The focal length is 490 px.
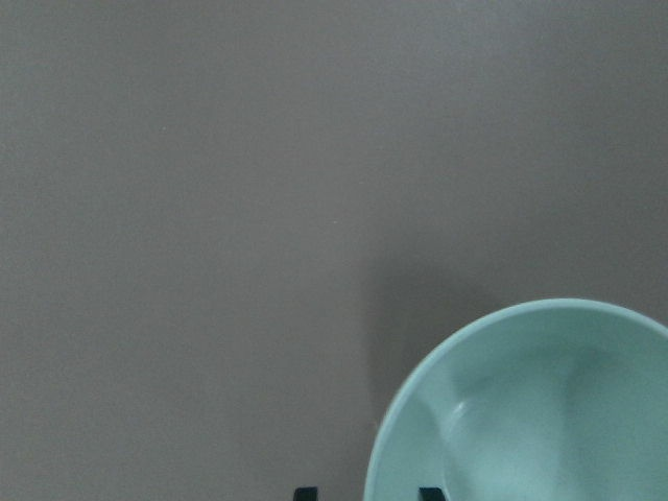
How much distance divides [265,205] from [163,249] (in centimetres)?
4.7

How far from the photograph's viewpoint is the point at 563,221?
0.736ft

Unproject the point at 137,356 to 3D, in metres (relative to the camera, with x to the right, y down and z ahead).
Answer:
(-0.081, 0.042, 0.200)

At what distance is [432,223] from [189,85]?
0.126 meters

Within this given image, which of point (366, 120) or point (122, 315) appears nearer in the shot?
point (122, 315)

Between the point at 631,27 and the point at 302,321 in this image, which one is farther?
the point at 631,27

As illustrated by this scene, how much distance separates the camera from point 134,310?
0.202m

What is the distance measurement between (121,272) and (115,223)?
21 millimetres

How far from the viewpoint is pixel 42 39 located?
0.710 ft

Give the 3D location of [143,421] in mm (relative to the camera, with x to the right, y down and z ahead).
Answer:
(-77, 68, 196)

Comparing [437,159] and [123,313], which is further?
[437,159]

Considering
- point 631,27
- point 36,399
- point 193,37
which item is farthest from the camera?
point 631,27

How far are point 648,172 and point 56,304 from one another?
27.3cm

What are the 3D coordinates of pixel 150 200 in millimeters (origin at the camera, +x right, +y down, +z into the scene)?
(-79, -23, 210)

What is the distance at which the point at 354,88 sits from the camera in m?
0.225

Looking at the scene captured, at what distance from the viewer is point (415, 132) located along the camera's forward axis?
22.5cm

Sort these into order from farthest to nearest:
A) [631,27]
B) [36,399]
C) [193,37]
[631,27]
[193,37]
[36,399]

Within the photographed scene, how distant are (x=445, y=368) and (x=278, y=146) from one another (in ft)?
0.391

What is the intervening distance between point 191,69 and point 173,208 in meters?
0.065

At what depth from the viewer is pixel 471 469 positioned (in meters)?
0.199

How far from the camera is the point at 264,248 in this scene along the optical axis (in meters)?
0.211

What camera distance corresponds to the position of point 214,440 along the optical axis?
197 mm

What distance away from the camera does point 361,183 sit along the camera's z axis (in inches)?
8.61
